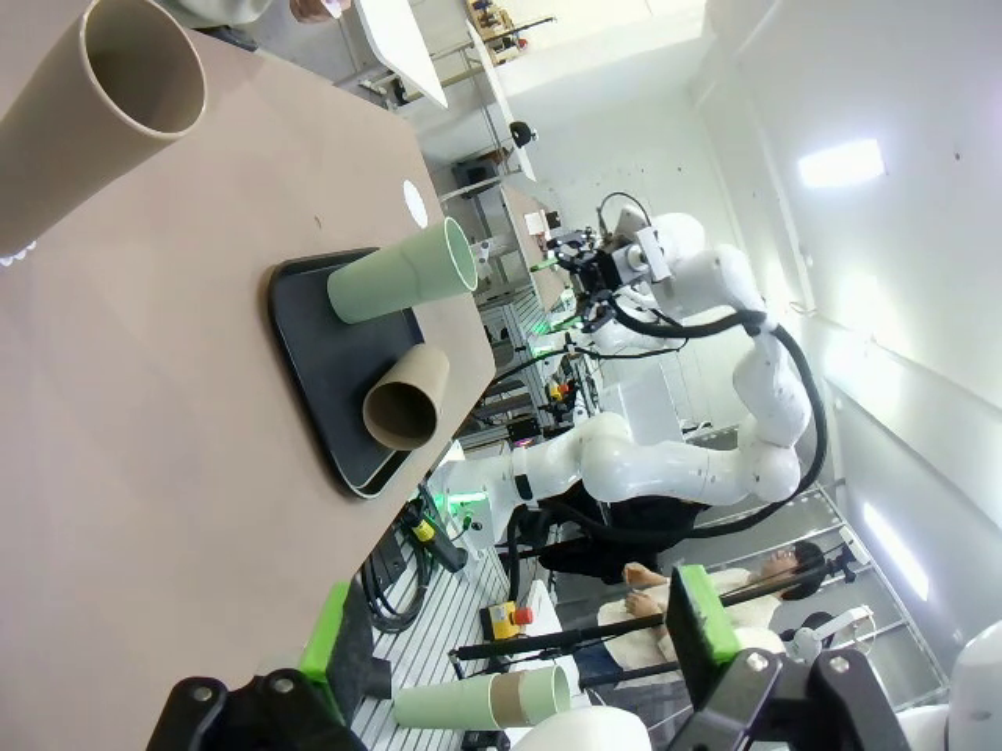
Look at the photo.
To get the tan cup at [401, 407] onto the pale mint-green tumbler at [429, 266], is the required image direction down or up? up
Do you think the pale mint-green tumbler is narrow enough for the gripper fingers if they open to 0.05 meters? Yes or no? no
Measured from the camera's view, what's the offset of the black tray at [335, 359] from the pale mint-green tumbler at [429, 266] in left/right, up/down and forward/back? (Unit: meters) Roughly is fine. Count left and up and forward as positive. [0.11, -0.10, 0.03]
